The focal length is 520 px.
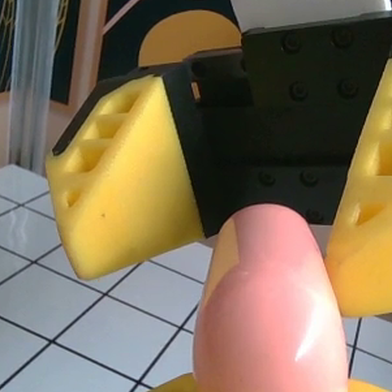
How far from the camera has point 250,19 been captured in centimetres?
17.0

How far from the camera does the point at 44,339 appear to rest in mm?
539

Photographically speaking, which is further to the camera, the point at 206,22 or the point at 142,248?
the point at 206,22

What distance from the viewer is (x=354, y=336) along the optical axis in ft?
2.135

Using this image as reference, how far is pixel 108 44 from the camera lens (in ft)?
2.650

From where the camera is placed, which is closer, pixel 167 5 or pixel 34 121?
pixel 167 5

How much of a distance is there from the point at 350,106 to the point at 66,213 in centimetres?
8.9

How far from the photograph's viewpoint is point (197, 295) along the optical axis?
66.2 centimetres

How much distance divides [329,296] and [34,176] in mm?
832

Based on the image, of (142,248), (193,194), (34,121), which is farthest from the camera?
(34,121)

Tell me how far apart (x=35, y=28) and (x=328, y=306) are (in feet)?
2.745

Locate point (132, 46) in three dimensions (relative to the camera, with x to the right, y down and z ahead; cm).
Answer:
(-9.2, -22.2, 79.5)

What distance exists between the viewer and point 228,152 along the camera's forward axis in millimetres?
189

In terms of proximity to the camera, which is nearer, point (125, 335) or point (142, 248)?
point (142, 248)

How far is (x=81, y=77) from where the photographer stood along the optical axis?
33.14 inches

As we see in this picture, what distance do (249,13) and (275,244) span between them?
11.4cm

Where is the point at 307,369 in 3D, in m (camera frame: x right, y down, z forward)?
(0.014, 0.022, 0.062)

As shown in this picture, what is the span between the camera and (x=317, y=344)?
0.063 m

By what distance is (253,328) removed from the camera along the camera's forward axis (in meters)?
0.064

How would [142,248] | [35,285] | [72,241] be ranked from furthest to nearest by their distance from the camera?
1. [35,285]
2. [142,248]
3. [72,241]

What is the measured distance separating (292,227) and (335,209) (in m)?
0.096

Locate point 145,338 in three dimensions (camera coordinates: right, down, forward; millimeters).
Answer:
(-55, 157, 571)

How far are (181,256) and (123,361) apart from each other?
0.225m
